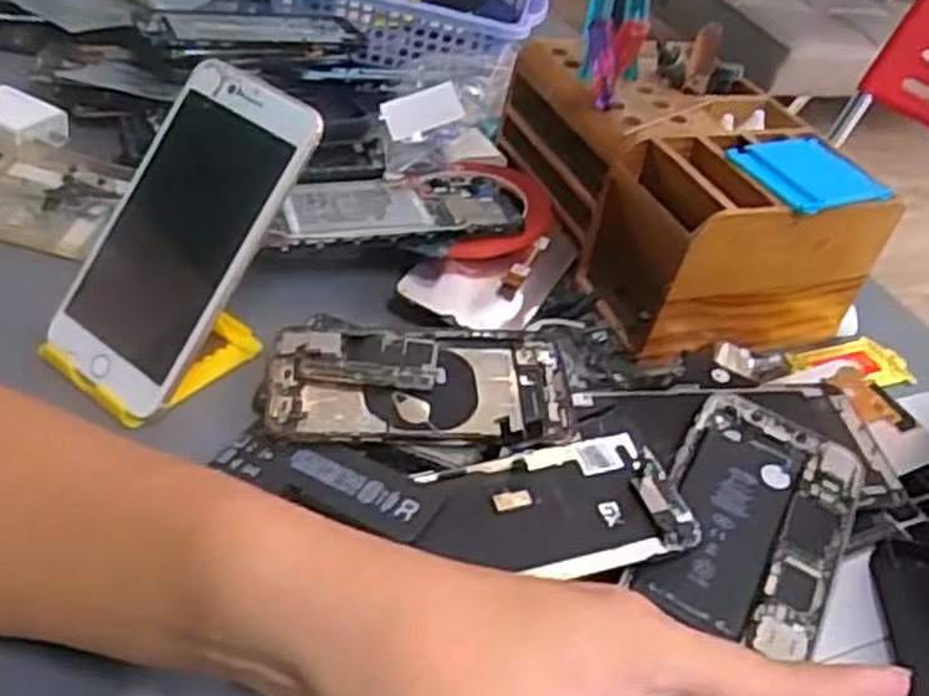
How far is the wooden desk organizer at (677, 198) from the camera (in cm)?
56.0
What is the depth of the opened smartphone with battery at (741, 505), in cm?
38.6
